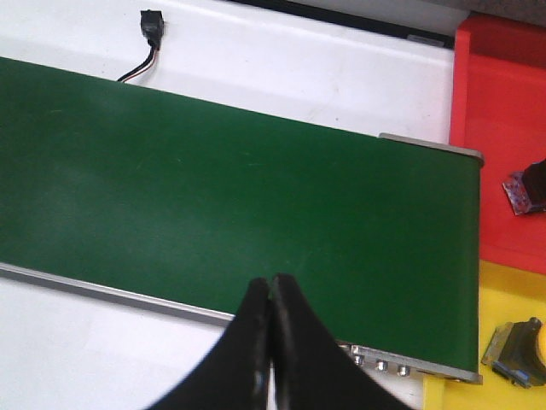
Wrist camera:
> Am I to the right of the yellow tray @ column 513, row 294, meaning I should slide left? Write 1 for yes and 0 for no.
0
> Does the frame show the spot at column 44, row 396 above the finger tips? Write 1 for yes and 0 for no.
0
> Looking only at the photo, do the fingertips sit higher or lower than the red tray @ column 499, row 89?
lower
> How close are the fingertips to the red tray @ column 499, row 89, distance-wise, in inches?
15.9 inches
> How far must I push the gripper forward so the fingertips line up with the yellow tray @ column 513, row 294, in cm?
19.1 centimetres
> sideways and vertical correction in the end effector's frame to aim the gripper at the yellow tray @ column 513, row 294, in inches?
right: 7.4 inches and down: 4.7 inches
